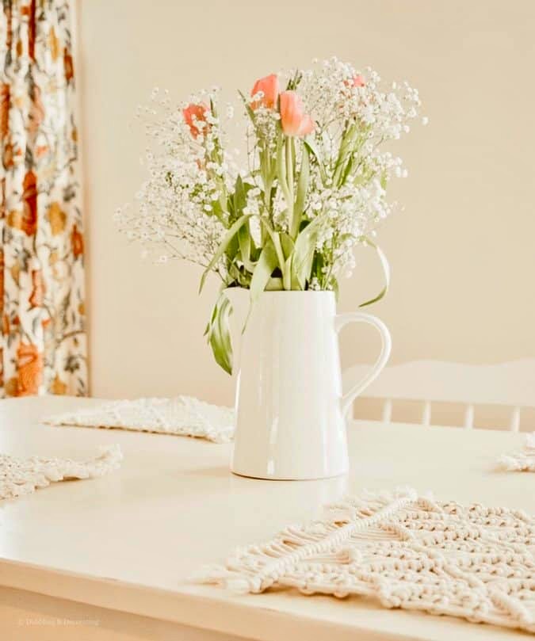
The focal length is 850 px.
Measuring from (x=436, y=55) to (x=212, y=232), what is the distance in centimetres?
162

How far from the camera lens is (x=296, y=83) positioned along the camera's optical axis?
100 cm

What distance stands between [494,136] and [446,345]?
23.6 inches

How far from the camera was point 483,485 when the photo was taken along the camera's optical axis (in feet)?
3.17

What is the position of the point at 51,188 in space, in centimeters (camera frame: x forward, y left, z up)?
(307, 78, 48)

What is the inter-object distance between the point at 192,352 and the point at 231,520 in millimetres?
2145

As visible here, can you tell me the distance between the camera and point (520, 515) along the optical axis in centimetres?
77

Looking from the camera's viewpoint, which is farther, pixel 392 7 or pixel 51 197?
pixel 51 197

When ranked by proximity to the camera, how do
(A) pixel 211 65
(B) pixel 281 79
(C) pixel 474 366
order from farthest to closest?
(A) pixel 211 65 > (B) pixel 281 79 > (C) pixel 474 366

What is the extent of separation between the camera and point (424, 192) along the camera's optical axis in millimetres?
2455

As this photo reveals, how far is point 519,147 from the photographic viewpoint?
2316 mm

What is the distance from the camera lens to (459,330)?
241 cm

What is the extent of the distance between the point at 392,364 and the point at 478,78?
0.85 meters

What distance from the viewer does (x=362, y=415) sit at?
2.55m

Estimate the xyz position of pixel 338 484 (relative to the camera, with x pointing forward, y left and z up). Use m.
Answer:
(0.96, -0.08, -0.19)

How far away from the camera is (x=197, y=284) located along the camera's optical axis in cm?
295

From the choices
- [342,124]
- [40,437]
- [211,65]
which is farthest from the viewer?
[211,65]

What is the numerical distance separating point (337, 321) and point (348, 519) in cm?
33

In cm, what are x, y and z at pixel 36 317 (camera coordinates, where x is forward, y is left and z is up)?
(301, 82, 1)

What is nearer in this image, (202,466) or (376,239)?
(202,466)

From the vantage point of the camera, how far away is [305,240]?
99 cm

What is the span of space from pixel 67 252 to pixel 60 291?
0.15m

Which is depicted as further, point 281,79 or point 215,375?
point 215,375
